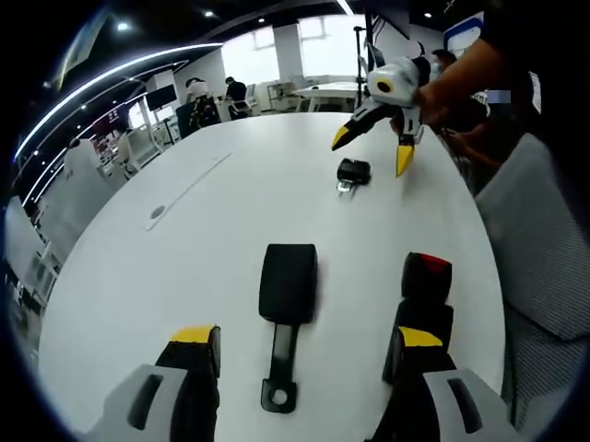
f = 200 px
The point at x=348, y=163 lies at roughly 298 mm from the camera.
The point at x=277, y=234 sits 242 mm from the camera.
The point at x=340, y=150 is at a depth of 391 mm.
